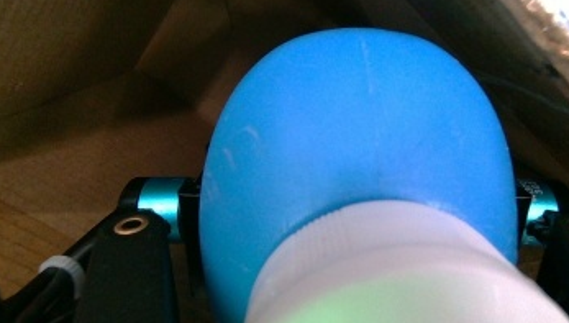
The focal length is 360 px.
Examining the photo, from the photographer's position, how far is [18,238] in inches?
3.09

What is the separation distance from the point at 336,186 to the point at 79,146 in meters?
0.090

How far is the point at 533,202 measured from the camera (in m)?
0.081

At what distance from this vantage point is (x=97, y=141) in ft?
0.408

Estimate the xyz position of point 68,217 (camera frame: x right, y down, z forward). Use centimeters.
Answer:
(-5.3, 1.4, 9.1)

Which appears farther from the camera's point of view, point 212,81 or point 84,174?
point 212,81

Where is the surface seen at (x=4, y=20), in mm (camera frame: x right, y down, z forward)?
(-58, -29, 77)

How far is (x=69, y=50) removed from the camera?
0.372ft

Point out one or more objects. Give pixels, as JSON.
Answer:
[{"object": "blue bottle", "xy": [353, 153]}]

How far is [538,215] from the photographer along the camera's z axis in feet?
0.265

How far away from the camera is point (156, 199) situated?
8.5 centimetres

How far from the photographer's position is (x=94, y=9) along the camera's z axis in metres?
0.112

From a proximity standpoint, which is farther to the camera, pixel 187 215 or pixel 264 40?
pixel 264 40

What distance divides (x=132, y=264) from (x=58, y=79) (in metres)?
0.084

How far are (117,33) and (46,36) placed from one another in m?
0.052

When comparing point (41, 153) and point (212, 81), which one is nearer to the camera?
point (41, 153)

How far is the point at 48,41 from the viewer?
0.323ft

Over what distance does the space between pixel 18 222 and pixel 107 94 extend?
8.8 cm
